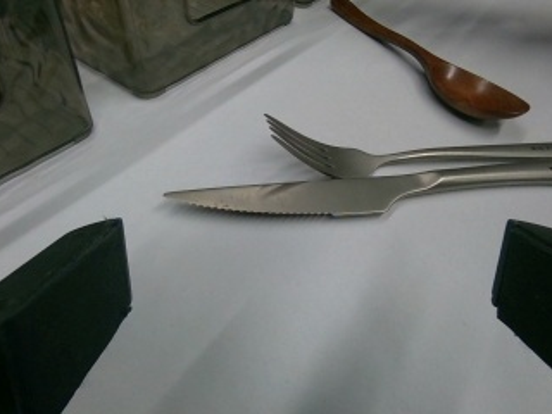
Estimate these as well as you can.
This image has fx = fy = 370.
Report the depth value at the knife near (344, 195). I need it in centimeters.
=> Somewhere near 16.7cm.
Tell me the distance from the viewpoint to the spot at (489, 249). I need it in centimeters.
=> About 15.9cm.
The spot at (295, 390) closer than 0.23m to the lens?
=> Yes
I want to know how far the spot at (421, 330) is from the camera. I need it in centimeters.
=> Maybe 13.2cm.
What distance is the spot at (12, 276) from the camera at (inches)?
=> Roughly 2.5in.
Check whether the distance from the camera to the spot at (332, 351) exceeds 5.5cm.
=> Yes
